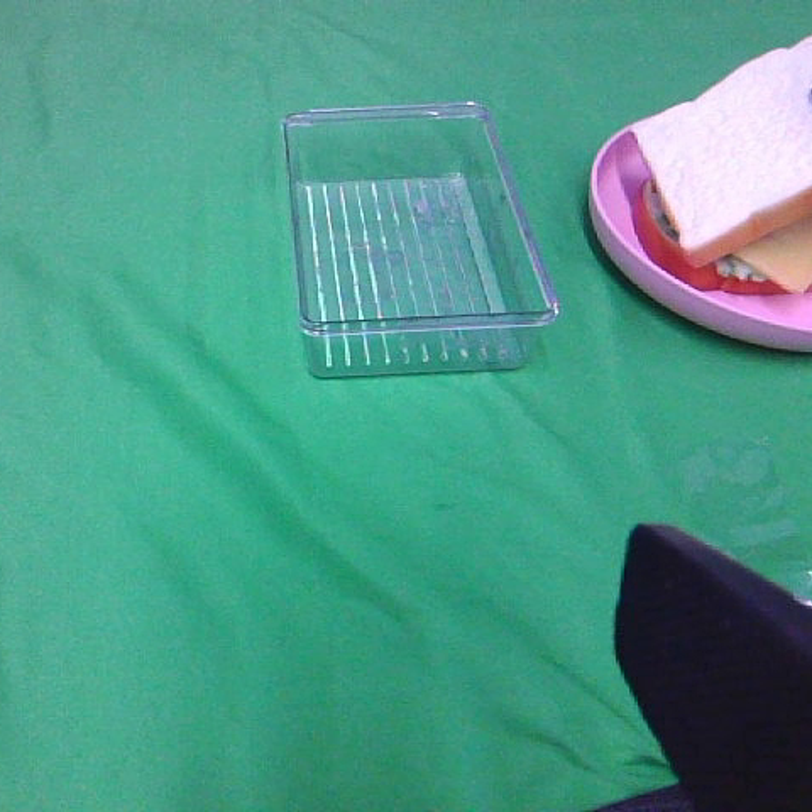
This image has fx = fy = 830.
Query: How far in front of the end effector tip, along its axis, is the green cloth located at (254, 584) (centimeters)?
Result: The green cloth located at (254, 584) is 22.2 centimeters ahead.
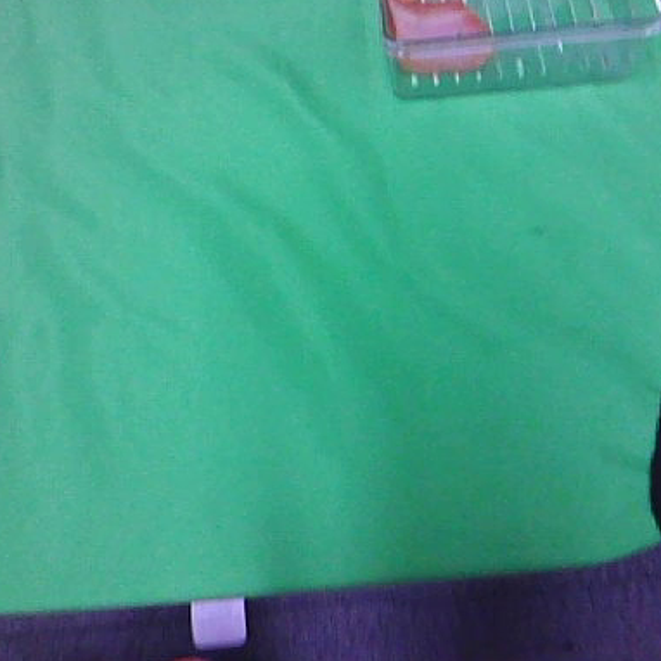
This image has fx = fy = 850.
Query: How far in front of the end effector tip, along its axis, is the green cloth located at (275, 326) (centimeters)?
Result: The green cloth located at (275, 326) is 23.9 centimeters ahead.
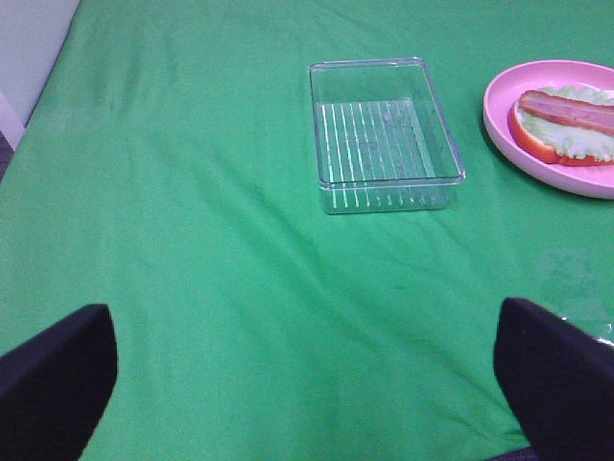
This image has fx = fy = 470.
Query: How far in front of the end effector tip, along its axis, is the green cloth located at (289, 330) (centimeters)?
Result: The green cloth located at (289, 330) is 22.3 centimeters ahead.
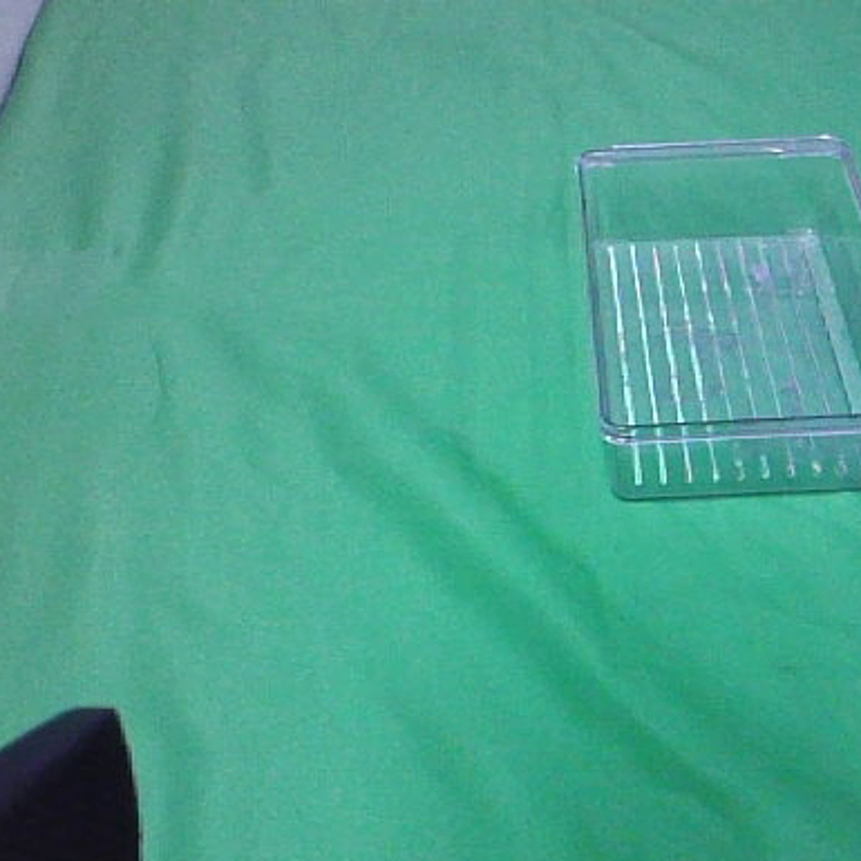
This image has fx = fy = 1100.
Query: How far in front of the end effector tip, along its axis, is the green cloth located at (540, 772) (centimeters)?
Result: The green cloth located at (540, 772) is 22.2 centimeters ahead.
